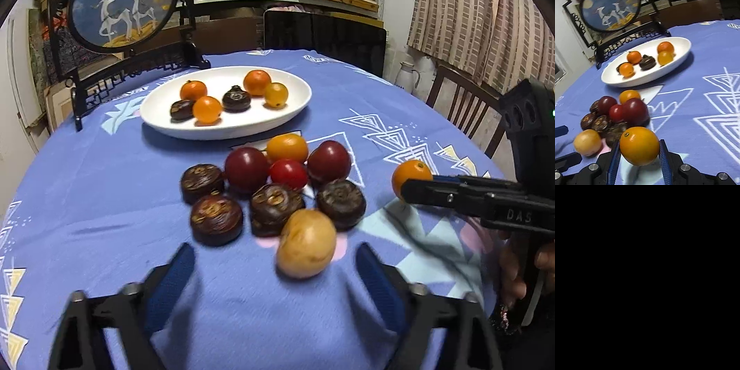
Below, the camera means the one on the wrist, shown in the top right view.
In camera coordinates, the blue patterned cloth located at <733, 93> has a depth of 15 centimetres.
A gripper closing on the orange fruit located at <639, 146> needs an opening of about 4 centimetres.
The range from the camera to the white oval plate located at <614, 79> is 35 centimetres.
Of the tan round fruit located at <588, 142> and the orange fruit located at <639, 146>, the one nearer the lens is the orange fruit.
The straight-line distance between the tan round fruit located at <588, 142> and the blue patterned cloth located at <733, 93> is 22 centimetres.
